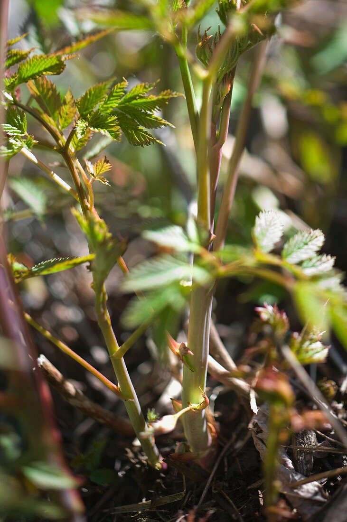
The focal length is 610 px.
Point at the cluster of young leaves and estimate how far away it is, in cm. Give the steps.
Pixel: (236, 262)
Edge pixels: (135, 266), (342, 277)
Size in pixels = √((342 − 135)² + (277 − 266)²) = 207 px
Physical size ≈ 10.0 cm
Distance from the camera = focal length × physical size ÷ size in pixels = 610 × 10.0 ÷ 207 = 29.5 cm
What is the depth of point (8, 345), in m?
0.289
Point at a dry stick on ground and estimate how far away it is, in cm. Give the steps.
Pixel: (82, 399)
Edge pixels: (37, 360), (132, 436)
Size in pixels = √((132 − 37)² + (436 − 360)²) = 122 px
Physical size ≈ 7.9 cm
Distance from the camera = focal length × physical size ÷ size in pixels = 610 × 7.9 ÷ 122 = 39.5 cm
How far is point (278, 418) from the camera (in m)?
0.283
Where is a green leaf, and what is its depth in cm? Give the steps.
Pixel: (164, 274)
Edge pixels: (123, 281), (206, 270)
Size in pixels = √((206 − 123)² + (281 − 270)²) = 84 px
Physical size ≈ 4.0 cm
Distance from the camera = focal length × physical size ÷ size in pixels = 610 × 4.0 ÷ 84 = 29.0 cm
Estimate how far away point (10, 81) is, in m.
0.322
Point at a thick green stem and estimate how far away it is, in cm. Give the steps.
Pixel: (123, 376)
Edge pixels: (93, 277), (154, 466)
Size in pixels = √((154 − 93)² + (466 − 277)²) = 199 px
Physical size ≈ 11.5 cm
Distance from the camera = focal length × physical size ÷ size in pixels = 610 × 11.5 ÷ 199 = 35.3 cm
